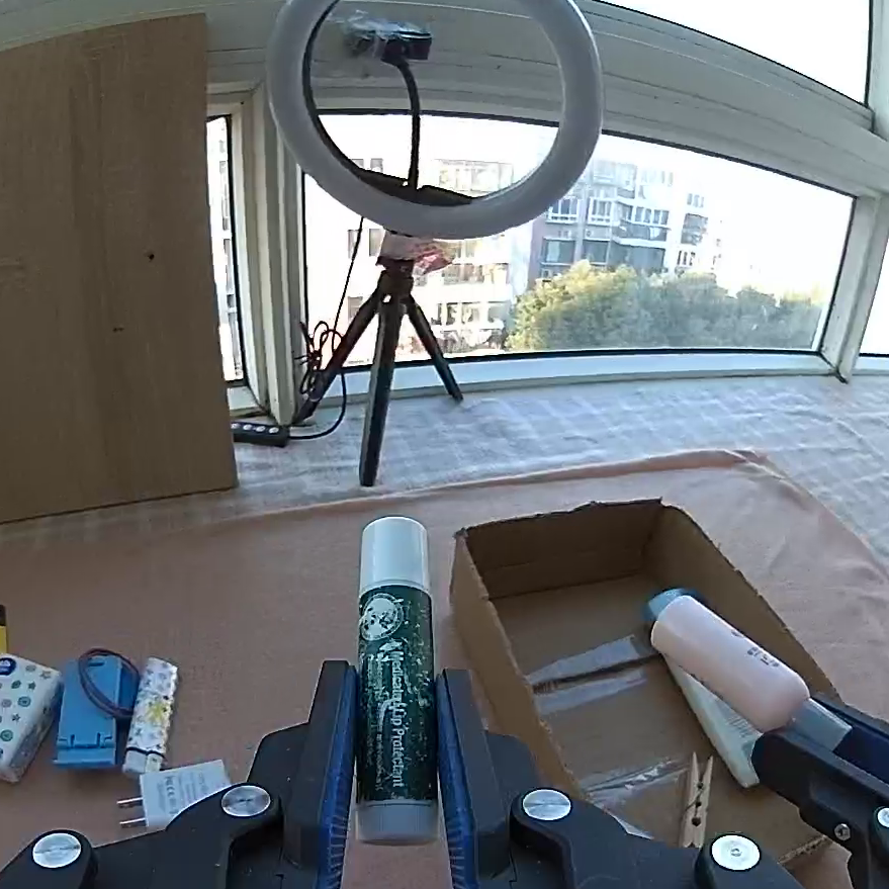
Applying a synthetic depth-of-field filter focused right near the lens, which would lose more detail, the green lip-balm tube or the clothespin?
the clothespin
Moving a pointer rightward across the image, is the patterned lighter reached after the pink bottle near column 726, row 660?
no
In the camera image, which way does the gripper travel when it goes straight from the clothespin over to the patterned lighter: right or left?
left
Looking at a transparency of this image from its reverse side, is the clothespin to the left or right?
left
Which direction, right or left as seen in the image, should the green lip-balm tube be nudged to get it farther from the pink bottle near column 726, row 660?
left
Which vertical rule-of-thirds line is the tissue pack nearer to: right or left?
left
